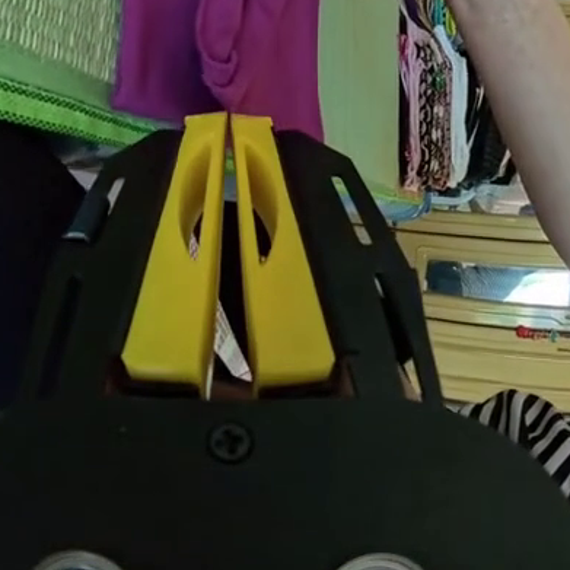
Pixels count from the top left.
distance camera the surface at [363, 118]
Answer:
I'd say 727 millimeters.
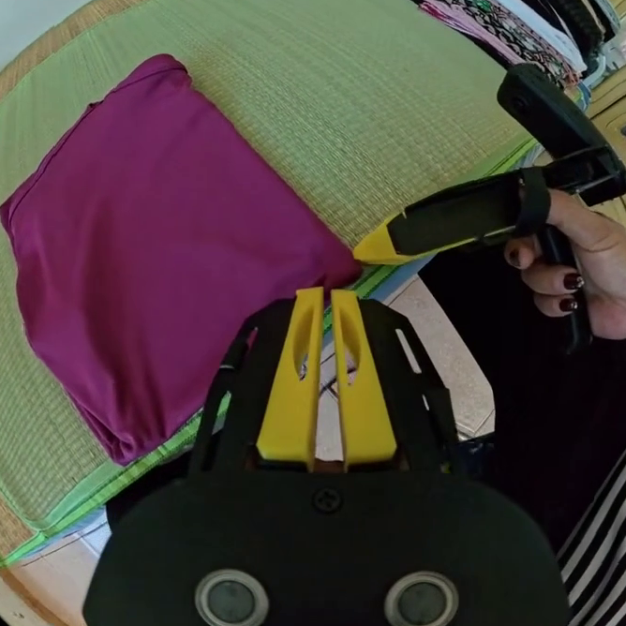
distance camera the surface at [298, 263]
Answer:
I'd say 234 millimeters.
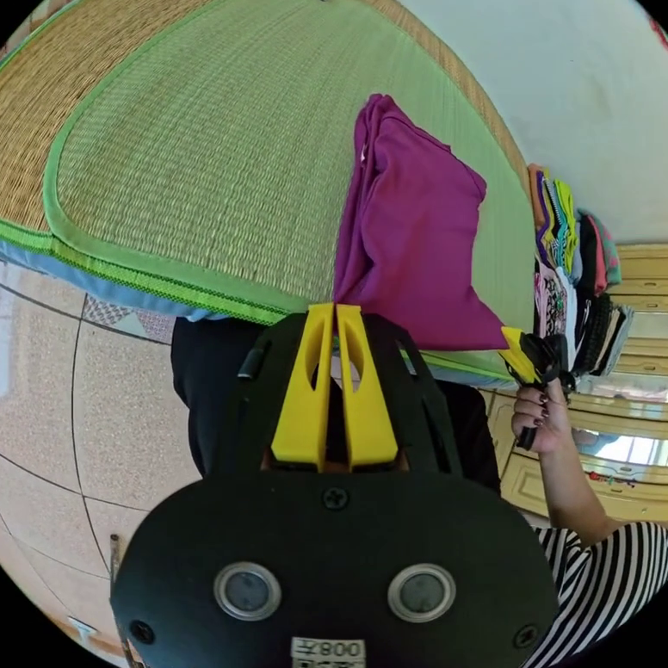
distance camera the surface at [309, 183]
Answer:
I'd say 244 millimeters.
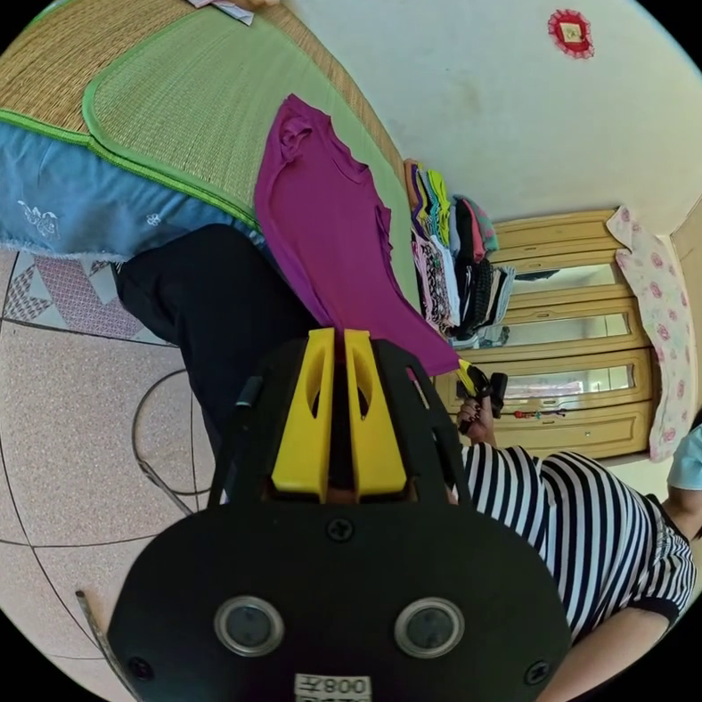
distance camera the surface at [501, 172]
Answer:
I'd say 1411 millimeters.
